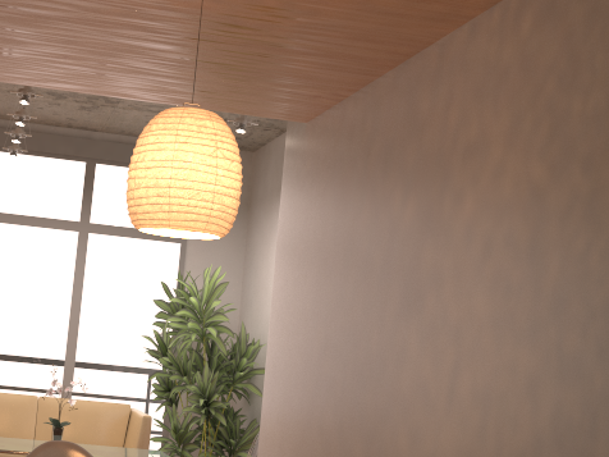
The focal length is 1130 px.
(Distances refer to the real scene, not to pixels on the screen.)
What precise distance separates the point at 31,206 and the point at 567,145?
25.4ft

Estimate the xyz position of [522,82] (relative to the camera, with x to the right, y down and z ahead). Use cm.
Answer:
(78, -52, 419)

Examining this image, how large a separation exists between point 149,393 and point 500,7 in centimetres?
726

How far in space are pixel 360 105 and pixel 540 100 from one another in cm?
200

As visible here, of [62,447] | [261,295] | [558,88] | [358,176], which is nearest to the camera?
[558,88]

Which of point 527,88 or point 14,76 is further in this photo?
point 14,76

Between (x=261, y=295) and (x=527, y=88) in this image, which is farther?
(x=261, y=295)

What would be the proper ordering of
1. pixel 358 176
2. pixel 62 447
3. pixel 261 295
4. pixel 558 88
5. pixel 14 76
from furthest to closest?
1. pixel 261 295
2. pixel 14 76
3. pixel 358 176
4. pixel 62 447
5. pixel 558 88

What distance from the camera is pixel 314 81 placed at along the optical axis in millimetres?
5892

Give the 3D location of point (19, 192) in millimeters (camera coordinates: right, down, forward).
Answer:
(-2751, -349, 10709)

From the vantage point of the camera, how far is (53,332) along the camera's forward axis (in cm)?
1068

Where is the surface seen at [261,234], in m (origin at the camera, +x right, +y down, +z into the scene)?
(-0.41, 0.06, 10.71)

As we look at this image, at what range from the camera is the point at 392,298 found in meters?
5.19

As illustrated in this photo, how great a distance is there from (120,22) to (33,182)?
5.99m

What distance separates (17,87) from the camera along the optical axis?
928 centimetres

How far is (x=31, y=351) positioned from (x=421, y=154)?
21.5ft

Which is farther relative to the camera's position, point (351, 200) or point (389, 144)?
point (351, 200)

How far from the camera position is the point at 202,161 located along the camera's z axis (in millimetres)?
3855

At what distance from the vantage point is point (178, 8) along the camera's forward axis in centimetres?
480

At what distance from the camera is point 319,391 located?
606cm

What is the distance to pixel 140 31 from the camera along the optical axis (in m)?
5.19

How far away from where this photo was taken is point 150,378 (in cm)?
1000

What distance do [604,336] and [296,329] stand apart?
10.8 ft
